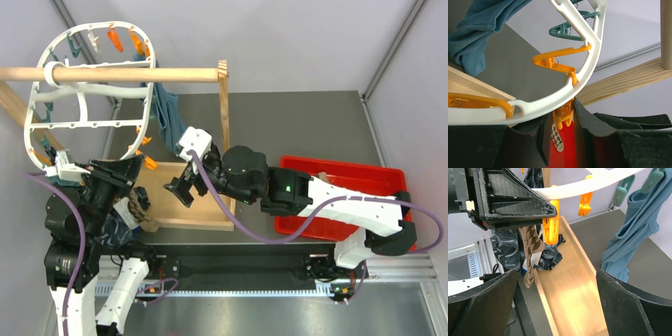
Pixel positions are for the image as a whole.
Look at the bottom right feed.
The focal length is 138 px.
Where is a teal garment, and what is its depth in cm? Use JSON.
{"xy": [633, 227], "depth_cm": 38.6}
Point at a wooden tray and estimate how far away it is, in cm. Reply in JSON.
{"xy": [570, 287], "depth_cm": 55.5}
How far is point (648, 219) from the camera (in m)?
0.357
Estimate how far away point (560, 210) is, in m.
0.722
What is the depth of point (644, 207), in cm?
32.2
